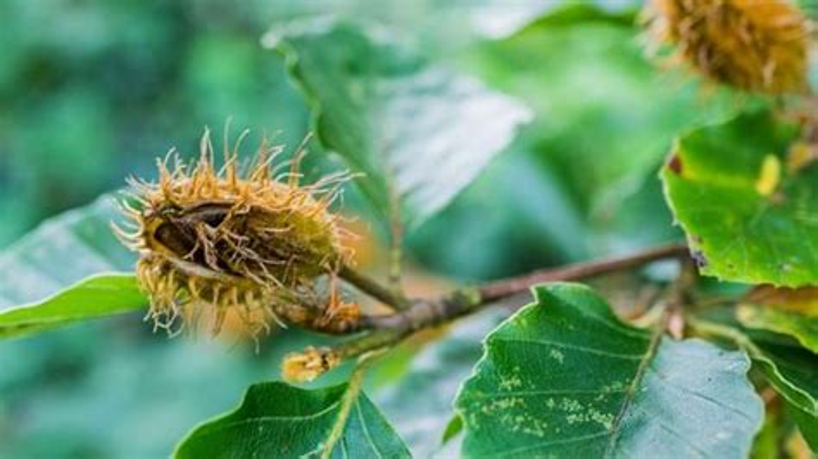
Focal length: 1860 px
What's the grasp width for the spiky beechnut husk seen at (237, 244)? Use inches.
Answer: ~0.8 inches
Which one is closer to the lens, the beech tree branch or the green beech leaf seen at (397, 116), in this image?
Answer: the beech tree branch
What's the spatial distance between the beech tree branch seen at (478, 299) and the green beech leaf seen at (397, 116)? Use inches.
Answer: ~1.7 inches
